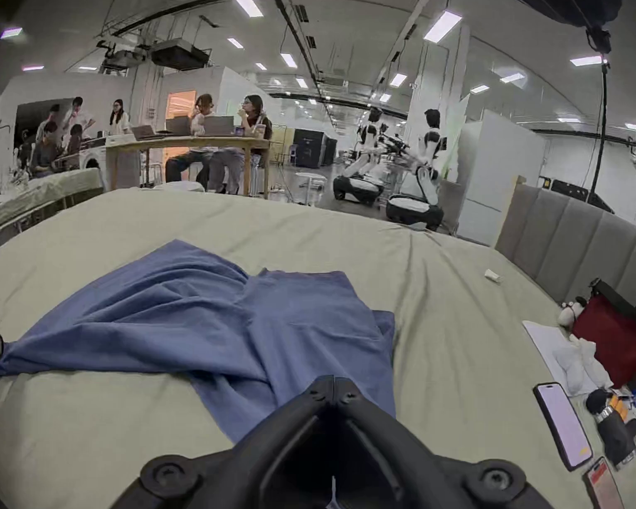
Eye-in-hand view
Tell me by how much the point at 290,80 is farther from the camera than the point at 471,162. 4551 millimeters
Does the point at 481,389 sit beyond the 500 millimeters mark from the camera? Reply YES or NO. NO
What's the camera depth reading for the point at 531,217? 665 millimeters
